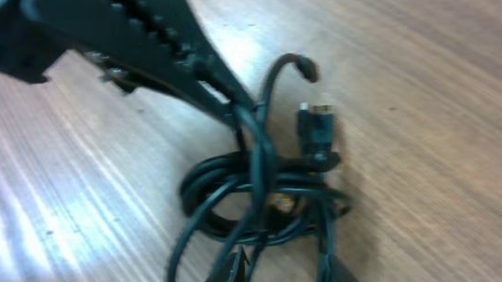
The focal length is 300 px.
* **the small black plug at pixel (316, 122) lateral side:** right
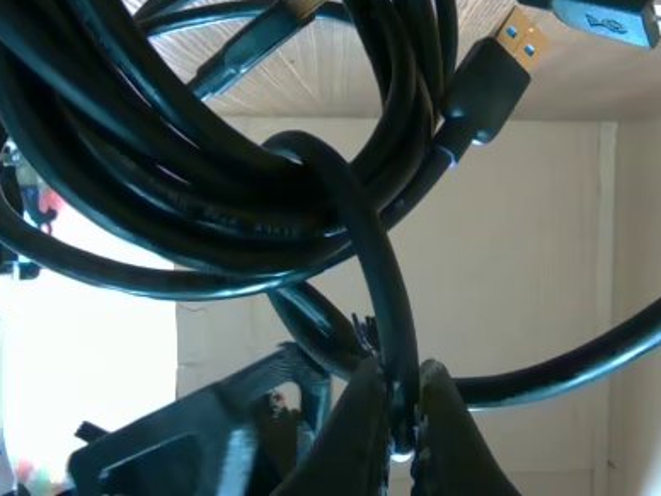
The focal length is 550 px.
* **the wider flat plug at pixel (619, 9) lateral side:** right
